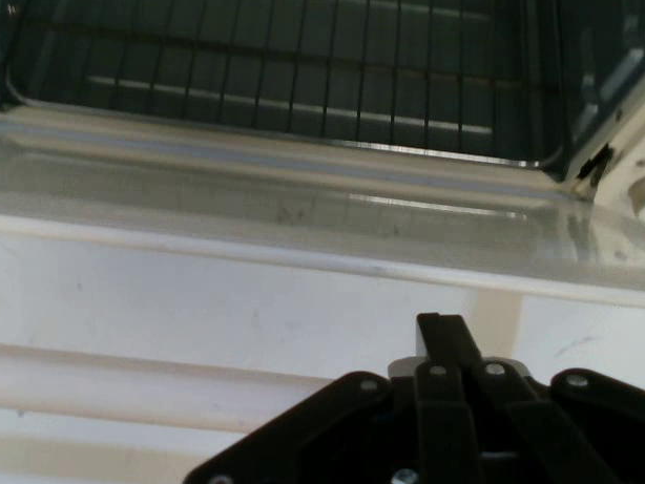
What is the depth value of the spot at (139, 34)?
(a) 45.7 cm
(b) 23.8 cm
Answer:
a
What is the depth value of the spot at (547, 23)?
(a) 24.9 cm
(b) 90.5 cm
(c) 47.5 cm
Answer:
c
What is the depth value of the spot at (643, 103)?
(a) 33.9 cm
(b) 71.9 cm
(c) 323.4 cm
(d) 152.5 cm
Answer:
a
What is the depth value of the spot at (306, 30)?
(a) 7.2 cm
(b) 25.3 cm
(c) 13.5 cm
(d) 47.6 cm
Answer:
d
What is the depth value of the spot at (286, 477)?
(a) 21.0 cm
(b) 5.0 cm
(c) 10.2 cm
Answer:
c
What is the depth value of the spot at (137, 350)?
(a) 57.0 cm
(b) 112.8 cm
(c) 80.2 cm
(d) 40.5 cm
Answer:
d
